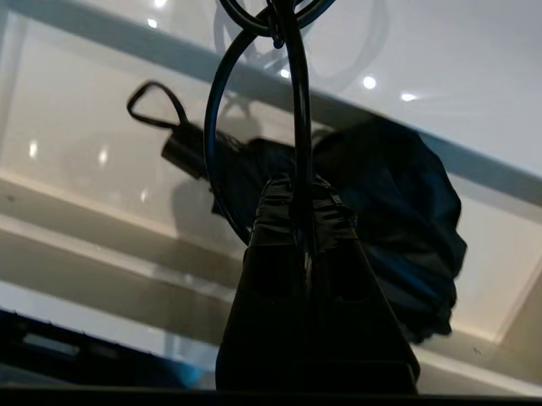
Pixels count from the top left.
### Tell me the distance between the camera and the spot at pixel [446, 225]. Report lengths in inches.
The depth is 9.8 in.

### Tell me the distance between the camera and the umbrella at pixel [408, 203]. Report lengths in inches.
The depth is 9.4 in.

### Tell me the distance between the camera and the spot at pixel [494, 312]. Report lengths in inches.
The depth is 14.2 in.

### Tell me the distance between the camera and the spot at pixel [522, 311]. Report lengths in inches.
The depth is 14.0 in.

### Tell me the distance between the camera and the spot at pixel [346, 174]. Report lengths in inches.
The depth is 9.6 in.

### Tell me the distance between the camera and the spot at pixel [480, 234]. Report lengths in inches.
The depth is 13.3 in.

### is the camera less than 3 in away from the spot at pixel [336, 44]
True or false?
False

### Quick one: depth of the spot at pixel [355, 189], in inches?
9.4 in or so.

